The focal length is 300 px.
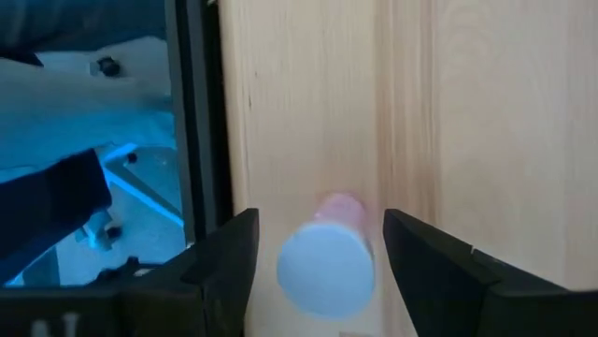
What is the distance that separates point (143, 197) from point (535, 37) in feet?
2.96

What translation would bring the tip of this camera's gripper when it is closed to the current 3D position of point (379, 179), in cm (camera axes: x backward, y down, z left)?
(-2.6, -1.3, -2.5)

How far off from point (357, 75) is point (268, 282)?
0.11m

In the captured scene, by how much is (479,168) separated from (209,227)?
12.9cm

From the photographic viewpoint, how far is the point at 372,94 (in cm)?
13.2

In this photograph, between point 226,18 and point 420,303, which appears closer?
point 420,303

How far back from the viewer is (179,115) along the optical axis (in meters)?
0.15

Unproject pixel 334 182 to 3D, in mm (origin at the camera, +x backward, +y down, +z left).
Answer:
(-140, 8, -16)

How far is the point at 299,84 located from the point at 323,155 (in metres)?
0.03

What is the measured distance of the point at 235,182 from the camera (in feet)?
0.51

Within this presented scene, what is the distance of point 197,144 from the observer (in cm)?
15.5

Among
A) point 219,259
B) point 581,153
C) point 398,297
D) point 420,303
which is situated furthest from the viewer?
point 398,297

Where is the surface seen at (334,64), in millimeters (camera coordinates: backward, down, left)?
(-134, -45, -15)

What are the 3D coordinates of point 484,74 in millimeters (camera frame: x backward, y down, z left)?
(-120, -36, -74)

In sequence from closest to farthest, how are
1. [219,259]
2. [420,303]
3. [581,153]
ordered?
1. [219,259]
2. [420,303]
3. [581,153]

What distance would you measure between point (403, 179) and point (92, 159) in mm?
633

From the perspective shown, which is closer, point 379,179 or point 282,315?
point 379,179

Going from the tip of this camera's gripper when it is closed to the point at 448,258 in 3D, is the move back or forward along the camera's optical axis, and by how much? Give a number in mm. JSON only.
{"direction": "back", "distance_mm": 38}

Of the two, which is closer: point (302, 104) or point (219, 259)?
point (219, 259)

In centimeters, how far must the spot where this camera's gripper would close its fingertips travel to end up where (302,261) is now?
2.8

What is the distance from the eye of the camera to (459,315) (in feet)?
0.23

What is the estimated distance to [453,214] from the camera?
0.13 m

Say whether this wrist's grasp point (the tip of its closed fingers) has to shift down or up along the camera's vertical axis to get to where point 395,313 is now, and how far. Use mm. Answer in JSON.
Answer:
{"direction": "down", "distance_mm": 50}

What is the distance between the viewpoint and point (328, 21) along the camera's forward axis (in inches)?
5.23

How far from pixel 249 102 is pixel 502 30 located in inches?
4.30

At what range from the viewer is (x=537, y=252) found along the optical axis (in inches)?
4.81

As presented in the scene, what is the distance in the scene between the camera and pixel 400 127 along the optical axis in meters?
0.13
